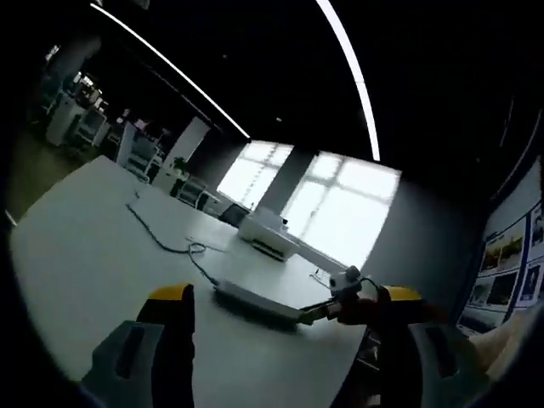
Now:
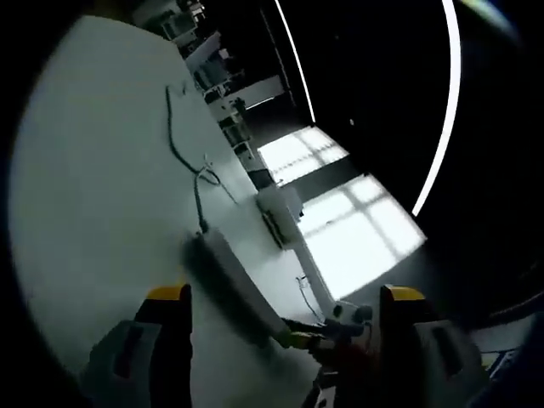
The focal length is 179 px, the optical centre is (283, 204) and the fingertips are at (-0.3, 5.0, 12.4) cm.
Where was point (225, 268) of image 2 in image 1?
[248, 301]
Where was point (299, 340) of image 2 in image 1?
[313, 314]
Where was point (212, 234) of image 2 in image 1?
[224, 284]
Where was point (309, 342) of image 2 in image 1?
[323, 312]
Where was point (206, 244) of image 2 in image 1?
[225, 291]
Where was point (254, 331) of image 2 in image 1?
[286, 326]
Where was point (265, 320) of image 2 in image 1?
[289, 316]
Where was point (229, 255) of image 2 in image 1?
[245, 292]
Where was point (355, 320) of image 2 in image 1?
[351, 281]
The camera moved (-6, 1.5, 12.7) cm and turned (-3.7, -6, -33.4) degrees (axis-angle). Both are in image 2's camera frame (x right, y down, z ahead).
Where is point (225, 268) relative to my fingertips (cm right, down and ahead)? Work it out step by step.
In image 1: (248, 301)
Lens distortion: too large to triangulate
Depth by eye ≈ 19.3 cm
Right of the camera ≈ -6.7 cm
Down from the camera ≈ 7.4 cm
From the fingertips = (right, down, depth) - fingertips = (-6.7, 7.4, 19.3) - (-0.3, 5.0, 12.4) = (-6.4, 2.4, 6.9) cm
Would closing now pinch that exact spot? no
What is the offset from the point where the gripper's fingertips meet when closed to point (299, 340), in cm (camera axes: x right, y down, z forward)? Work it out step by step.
In image 1: (313, 314)
Lens distortion: too large to triangulate
Depth by eye ≈ 21.7 cm
Right of the camera ≈ 2.6 cm
Down from the camera ≈ 20.9 cm
From the fingertips = (right, down, depth) - fingertips = (2.6, 20.9, 21.7) - (-0.3, 5.0, 12.4) = (2.9, 15.9, 9.3) cm
Would closing now pinch that exact spot? no
